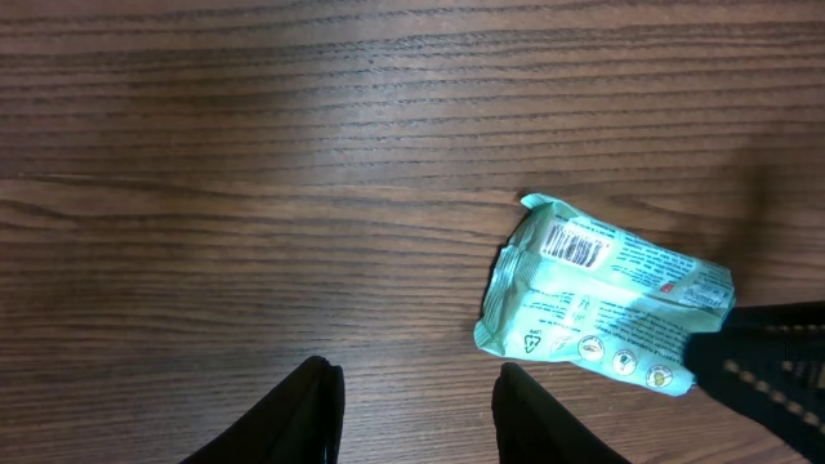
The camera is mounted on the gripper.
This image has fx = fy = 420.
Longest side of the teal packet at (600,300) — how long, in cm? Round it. ~10 centimetres
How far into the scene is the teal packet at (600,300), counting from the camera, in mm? ~195 millimetres
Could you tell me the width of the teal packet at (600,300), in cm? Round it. ~7 centimetres
